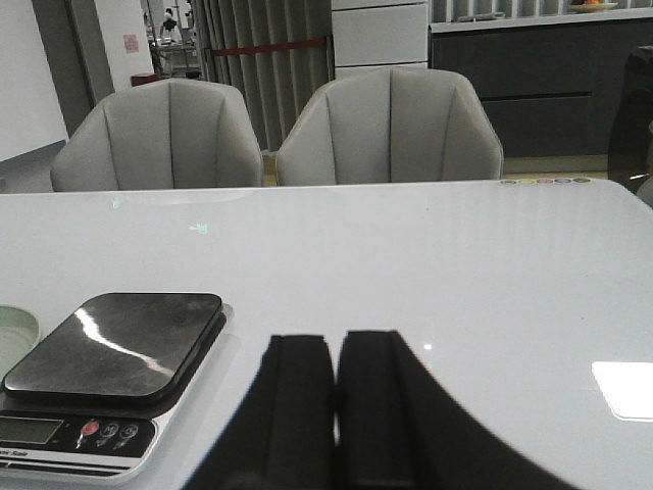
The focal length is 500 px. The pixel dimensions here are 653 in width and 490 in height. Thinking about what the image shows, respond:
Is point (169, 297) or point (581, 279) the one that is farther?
point (581, 279)

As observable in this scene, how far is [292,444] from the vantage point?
0.268 feet

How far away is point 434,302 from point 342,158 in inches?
27.14

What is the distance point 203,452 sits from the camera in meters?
0.348

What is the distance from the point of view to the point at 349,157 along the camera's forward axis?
1.150 metres

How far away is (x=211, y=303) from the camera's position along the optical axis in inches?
18.12

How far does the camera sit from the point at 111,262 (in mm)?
655

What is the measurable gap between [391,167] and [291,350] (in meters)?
1.071

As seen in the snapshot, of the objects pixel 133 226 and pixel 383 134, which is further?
pixel 383 134

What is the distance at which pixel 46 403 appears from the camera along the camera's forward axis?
36.7 centimetres

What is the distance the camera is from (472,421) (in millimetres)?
86

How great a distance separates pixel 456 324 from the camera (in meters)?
0.470

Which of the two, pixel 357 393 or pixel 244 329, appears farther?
pixel 244 329

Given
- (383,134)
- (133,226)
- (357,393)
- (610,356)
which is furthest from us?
(383,134)

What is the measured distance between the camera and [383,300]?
518 millimetres

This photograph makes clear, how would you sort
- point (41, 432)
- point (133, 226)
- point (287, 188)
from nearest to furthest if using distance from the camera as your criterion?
1. point (41, 432)
2. point (133, 226)
3. point (287, 188)

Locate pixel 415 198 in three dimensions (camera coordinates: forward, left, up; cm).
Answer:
(79.3, -14.6, 5.5)

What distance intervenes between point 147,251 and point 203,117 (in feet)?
1.907

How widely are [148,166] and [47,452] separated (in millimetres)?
976

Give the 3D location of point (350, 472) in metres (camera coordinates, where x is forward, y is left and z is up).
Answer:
(0.081, -0.004, -0.038)

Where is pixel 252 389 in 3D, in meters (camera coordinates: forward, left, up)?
(0.100, 0.014, -0.031)

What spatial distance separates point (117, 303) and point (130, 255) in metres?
0.212

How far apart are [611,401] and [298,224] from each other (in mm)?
460
